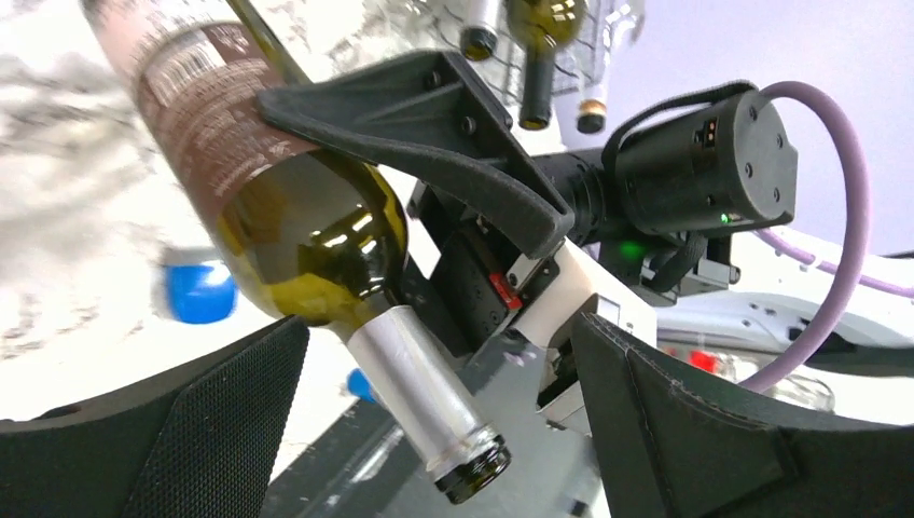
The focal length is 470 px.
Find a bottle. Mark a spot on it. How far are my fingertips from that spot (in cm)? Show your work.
Where the fingertips would meet: pixel (438, 324), depth ≈ 14.9 cm
Bottle: pixel (300, 210), depth ≈ 14.5 cm
Ahead = object depth - fingertip depth = 14.5 - 14.9 = -0.4 cm
Right of the fingertips ≈ -4.3 cm
Down from the fingertips ≈ -3.5 cm
Straight-line distance = √(ahead² + right² + down²) = √((-0.4)² + (-4.3)² + (-3.5)²) = 5.6 cm
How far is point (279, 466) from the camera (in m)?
0.40
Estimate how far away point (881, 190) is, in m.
0.61
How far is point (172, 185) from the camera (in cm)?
32.3
